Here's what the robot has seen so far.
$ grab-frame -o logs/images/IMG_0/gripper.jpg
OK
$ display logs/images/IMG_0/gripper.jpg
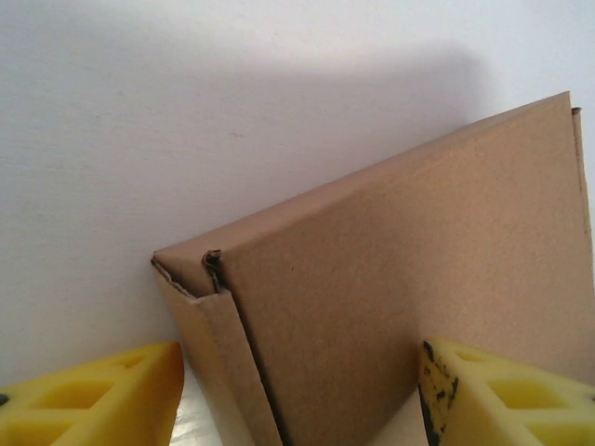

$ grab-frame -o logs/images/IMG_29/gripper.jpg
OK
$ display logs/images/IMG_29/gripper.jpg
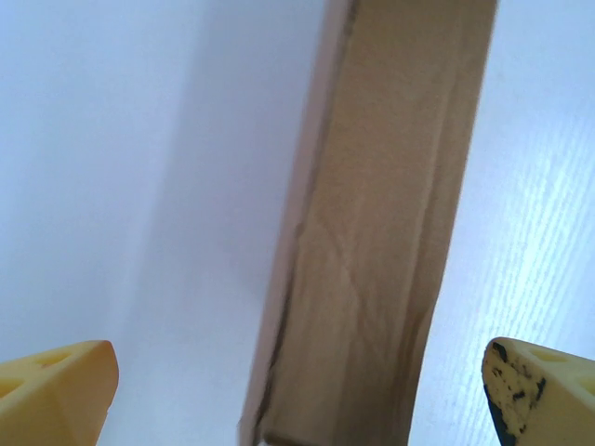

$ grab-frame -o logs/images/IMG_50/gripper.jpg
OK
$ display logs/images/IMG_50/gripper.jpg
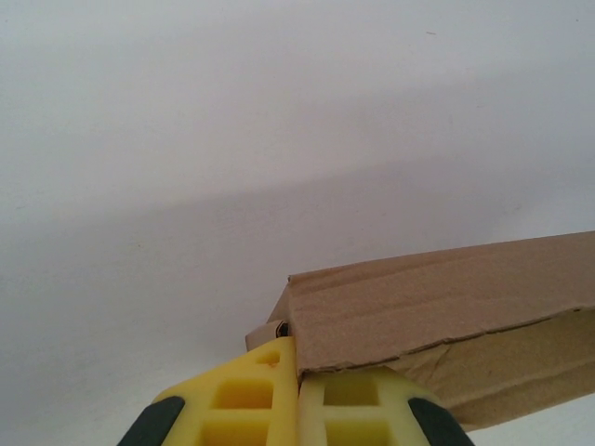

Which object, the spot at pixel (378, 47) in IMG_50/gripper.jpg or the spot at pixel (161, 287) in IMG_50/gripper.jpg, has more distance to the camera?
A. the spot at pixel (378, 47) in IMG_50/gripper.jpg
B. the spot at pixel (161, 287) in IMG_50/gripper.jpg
A. the spot at pixel (378, 47) in IMG_50/gripper.jpg
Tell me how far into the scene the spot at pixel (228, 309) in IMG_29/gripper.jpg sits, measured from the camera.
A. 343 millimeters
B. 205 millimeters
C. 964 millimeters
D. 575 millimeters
B. 205 millimeters
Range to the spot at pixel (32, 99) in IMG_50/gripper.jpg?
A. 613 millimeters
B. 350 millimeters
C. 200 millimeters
C. 200 millimeters
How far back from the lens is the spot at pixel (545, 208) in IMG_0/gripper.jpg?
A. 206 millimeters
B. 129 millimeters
B. 129 millimeters
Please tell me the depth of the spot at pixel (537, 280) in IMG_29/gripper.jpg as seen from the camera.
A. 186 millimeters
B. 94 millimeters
A. 186 millimeters
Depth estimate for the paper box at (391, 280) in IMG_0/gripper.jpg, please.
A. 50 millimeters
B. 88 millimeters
B. 88 millimeters
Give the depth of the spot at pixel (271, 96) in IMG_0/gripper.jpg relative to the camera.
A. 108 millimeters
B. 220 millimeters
A. 108 millimeters
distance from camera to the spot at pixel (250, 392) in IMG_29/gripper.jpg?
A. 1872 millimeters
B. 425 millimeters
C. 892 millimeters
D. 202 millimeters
D. 202 millimeters
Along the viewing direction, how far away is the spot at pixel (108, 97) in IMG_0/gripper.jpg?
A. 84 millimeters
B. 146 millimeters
A. 84 millimeters
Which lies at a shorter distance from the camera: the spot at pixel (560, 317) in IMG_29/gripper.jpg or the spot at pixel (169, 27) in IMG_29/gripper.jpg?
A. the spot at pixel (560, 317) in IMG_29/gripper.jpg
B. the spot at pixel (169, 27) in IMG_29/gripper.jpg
A. the spot at pixel (560, 317) in IMG_29/gripper.jpg
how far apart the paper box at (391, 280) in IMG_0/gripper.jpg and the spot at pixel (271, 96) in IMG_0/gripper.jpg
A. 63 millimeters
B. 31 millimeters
A. 63 millimeters
